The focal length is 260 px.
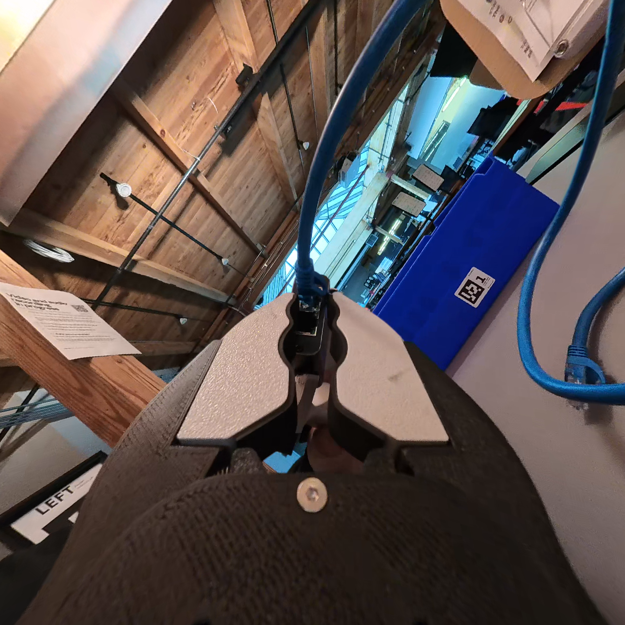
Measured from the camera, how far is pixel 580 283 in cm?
19.8

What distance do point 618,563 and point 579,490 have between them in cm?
2.8

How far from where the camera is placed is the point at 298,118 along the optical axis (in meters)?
4.33

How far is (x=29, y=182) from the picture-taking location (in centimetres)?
118.6

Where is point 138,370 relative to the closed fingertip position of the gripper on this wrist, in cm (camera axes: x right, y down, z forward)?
(-62.2, 21.5, 79.3)

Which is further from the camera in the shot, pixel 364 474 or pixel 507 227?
pixel 507 227

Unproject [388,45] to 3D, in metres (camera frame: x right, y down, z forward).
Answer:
(0.021, -0.073, 0.071)

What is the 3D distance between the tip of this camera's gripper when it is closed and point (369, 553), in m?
0.11

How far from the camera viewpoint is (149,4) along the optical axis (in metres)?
1.22

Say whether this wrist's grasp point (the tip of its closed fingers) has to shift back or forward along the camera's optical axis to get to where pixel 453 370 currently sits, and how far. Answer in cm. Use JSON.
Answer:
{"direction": "forward", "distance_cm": 15.3}

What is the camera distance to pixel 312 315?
0.453ft

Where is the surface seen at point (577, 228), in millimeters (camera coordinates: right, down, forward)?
(251, -80, 248)

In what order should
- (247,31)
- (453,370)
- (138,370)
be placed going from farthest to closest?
(247,31)
(138,370)
(453,370)

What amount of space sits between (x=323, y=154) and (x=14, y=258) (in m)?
3.23

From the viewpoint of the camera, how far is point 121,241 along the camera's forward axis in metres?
2.93

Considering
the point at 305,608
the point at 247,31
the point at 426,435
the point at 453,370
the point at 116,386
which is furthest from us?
the point at 247,31

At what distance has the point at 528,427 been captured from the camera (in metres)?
0.16

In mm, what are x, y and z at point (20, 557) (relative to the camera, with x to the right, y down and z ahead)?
(-316, 265, 283)

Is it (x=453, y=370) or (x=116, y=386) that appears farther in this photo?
(x=116, y=386)

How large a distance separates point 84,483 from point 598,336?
930mm

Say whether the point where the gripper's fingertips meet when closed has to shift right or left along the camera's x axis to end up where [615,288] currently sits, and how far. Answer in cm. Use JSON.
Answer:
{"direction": "right", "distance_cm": 18.8}

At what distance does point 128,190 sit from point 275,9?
2610mm

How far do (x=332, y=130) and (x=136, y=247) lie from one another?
314.5 centimetres

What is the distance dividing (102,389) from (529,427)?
40.77 inches

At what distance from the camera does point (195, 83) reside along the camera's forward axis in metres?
2.62

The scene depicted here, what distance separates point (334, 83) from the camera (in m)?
4.57

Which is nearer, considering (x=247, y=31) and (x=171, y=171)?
(x=247, y=31)
